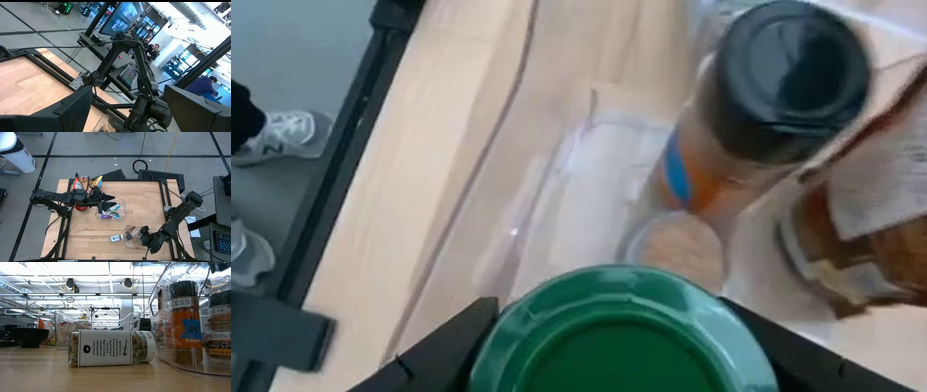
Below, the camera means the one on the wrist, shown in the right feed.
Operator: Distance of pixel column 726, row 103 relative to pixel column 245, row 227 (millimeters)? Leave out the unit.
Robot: 1097
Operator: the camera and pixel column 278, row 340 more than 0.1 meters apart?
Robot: yes
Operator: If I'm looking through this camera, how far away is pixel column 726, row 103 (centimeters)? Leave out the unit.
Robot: 14.7
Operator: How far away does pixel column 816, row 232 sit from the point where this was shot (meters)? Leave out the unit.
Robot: 0.212
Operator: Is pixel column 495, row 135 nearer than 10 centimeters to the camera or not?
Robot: no
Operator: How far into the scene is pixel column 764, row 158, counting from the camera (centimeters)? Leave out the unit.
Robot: 15.4
